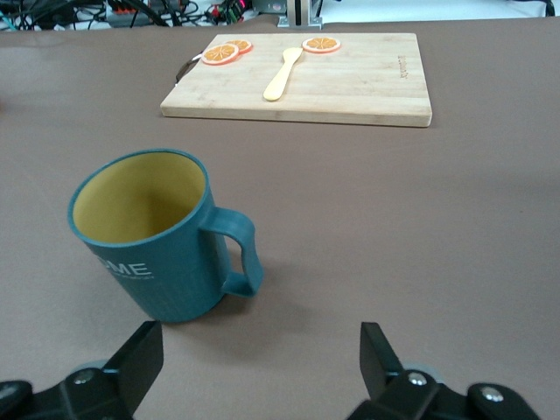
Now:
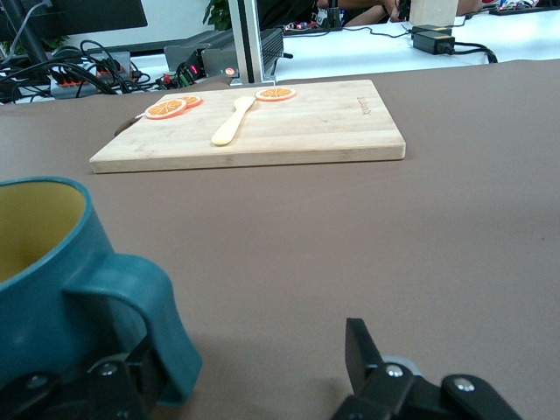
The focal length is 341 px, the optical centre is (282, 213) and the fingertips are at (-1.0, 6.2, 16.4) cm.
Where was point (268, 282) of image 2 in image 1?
[306, 224]
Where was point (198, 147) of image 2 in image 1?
[251, 100]
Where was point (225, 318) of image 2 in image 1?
[275, 247]
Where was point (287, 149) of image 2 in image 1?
[328, 110]
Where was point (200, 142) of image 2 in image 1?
[253, 95]
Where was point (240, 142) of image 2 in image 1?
[287, 98]
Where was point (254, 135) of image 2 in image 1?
[300, 92]
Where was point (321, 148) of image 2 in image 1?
[358, 111]
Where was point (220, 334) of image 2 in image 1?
[273, 257]
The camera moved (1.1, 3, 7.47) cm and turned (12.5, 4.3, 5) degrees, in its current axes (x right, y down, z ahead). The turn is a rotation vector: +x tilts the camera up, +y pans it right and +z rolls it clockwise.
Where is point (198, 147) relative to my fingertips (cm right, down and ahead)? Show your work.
Match in image 1: (251, 100)
Lens distortion: small
With the camera's turn undone = (251, 100) rotated by (-12.5, -4.3, -5) degrees = (221, 181)
Parallax in y = 181 - 147 = 34 px
Pixels from centre = 181 - 213 = -32 px
Depth = (focal length * move down - pixels from centre * move ahead) / parallax = (341 * 3 - (-32) * 7.47) / 34 = (1023 - (-239.04)) / 34 = 1262.04 / 34 = 37.1 cm
Right of the camera = (x - centre x) * depth / focal length = (198 - 282) * 37.1 / 341 = -9.1 cm
Down from the camera = (y - centre y) * depth / focal length = (147 - 213) * 37.1 / 341 = -7.2 cm
Offset = (right, down, depth) - fingertips = (-9.1, -7.2, 37.1) - (-1.0, 6.2, 16.4) = (-8.1, -13.4, 20.7) cm
Would the fingertips close on that exact spot? no
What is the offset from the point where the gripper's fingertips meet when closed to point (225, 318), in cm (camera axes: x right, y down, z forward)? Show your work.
Match in image 1: (275, 247)
Lens distortion: small
With the camera's turn undone = (275, 247) rotated by (-12.5, -4.3, -5) degrees = (255, 327)
Parallax in x = 255 - 225 = 30 px
Pixels from centre = 255 - 282 = -27 px
Depth = (focal length * move right - pixels from centre * move ahead) / parallax = (341 * 1.1 - (-27) * 7.47) / 30 = (375.1 - (-201.69)) / 30 = 576.79 / 30 = 19.2 cm
Right of the camera = (x - centre x) * depth / focal length = (225 - 282) * 19.2 / 341 = -3.2 cm
Down from the camera = (y - centre y) * depth / focal length = (318 - 213) * 19.2 / 341 = 5.9 cm
Offset = (right, down, depth) - fingertips = (-3.2, 5.9, 19.2) - (-1.0, 6.2, 16.4) = (-2.2, -0.3, 2.8) cm
Would the fingertips close on that exact spot? no
